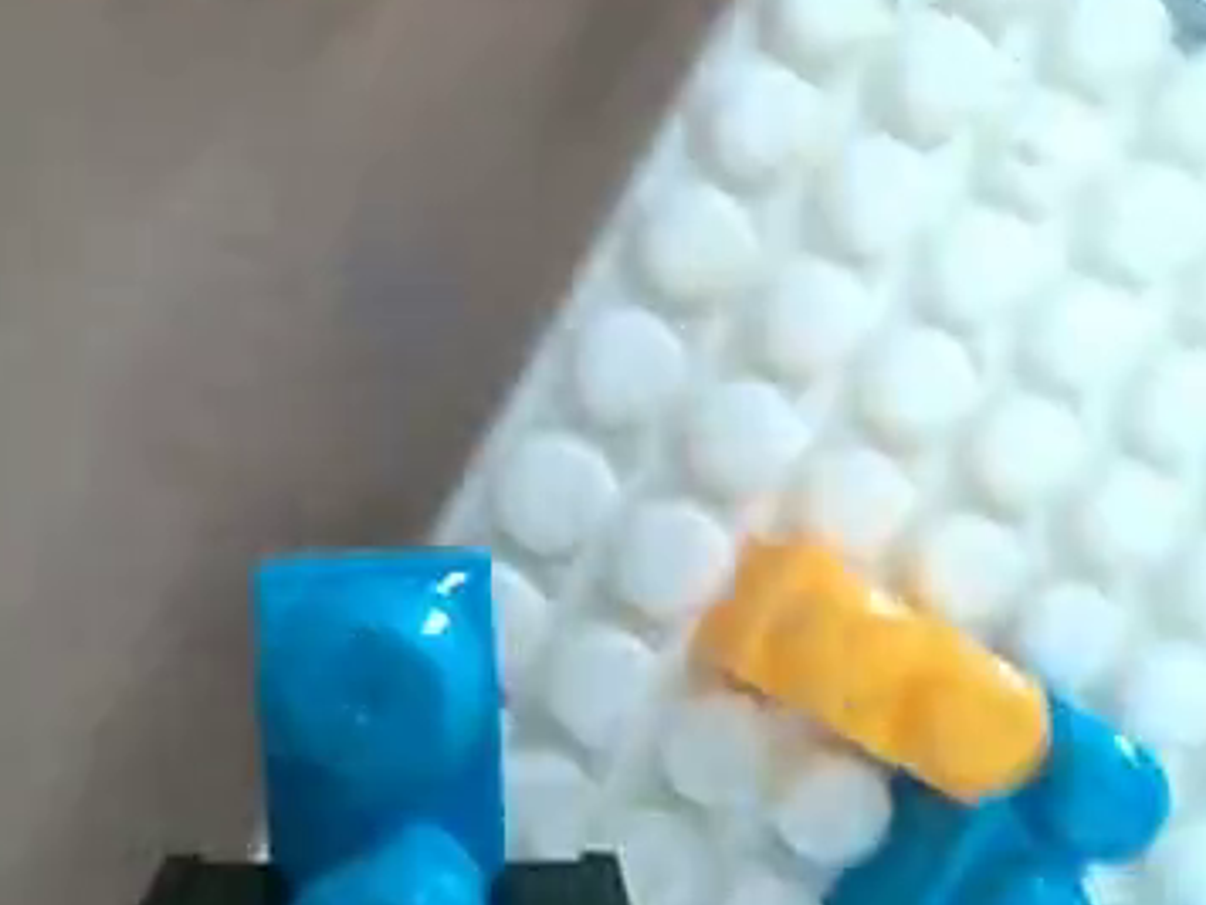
I'm curious, is the orange-yellow two-stud brick at <797, 628> wider than 1.8 centimeters? Yes
Say right or left: which way should the orange-yellow two-stud brick at <797, 628> move to be centred horizontally in this photo? left
